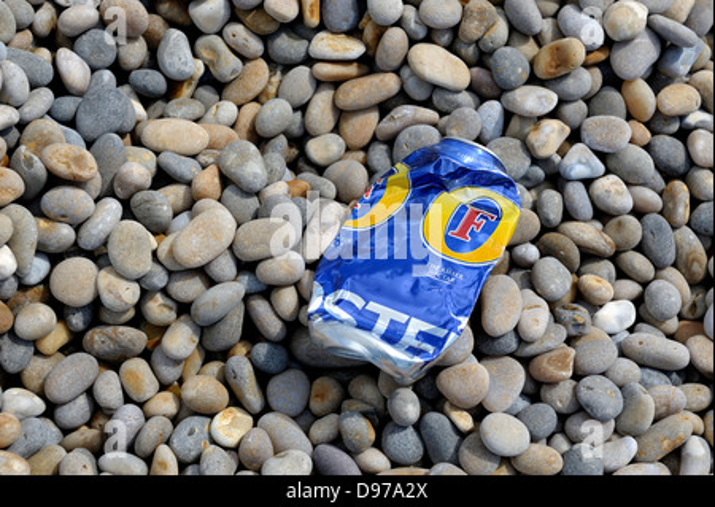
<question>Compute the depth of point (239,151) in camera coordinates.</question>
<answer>About 65.2 cm.</answer>
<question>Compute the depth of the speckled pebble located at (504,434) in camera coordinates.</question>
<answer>About 61.3 cm.</answer>
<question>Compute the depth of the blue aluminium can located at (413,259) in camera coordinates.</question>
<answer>About 60.7 cm.</answer>
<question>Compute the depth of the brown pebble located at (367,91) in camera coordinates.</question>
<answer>About 68.3 cm.</answer>
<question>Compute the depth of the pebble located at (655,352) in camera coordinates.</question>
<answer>About 65.6 cm.</answer>
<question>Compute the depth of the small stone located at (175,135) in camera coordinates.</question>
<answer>About 66.1 cm.</answer>
